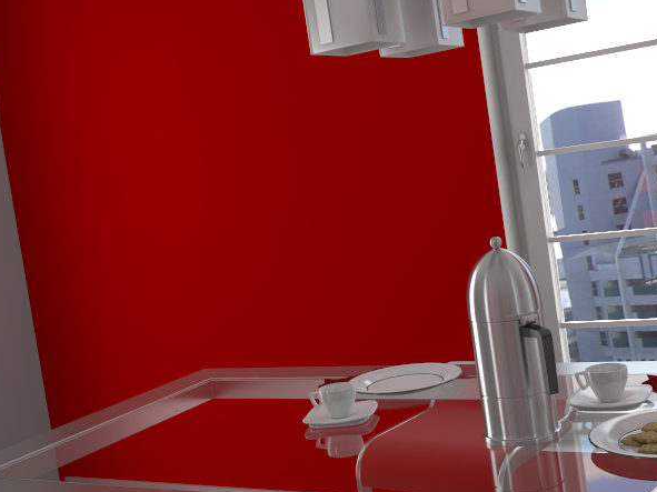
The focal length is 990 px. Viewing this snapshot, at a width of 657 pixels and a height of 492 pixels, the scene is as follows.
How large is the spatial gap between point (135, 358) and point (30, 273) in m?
0.74

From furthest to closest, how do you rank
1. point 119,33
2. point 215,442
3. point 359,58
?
1. point 119,33
2. point 359,58
3. point 215,442

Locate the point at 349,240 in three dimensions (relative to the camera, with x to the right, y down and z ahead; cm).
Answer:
(8, -2, 380)

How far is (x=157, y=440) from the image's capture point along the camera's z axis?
1686mm

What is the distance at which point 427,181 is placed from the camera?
3.59 meters

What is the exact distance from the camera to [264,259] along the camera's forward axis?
403 cm

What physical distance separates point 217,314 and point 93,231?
77 cm

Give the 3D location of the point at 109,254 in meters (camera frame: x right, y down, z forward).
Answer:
(-1.00, 0.04, 4.49)

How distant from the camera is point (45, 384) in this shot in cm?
484

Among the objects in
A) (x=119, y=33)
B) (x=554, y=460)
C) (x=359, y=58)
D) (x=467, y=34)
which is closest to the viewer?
(x=554, y=460)

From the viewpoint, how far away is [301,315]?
13.0 ft

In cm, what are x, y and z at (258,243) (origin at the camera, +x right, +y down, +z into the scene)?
(-29, -1, 404)

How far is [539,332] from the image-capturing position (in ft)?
4.30

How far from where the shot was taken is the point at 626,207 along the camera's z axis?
3352 millimetres

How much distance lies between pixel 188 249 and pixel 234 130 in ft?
1.89

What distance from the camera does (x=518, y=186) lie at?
11.6ft

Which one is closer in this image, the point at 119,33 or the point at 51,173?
the point at 119,33

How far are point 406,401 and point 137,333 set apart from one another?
2943 mm

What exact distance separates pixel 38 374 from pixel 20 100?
1.33m

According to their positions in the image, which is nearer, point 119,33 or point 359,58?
point 359,58

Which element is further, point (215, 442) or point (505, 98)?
point (505, 98)

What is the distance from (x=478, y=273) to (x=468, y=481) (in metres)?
0.29

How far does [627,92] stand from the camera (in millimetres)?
3292
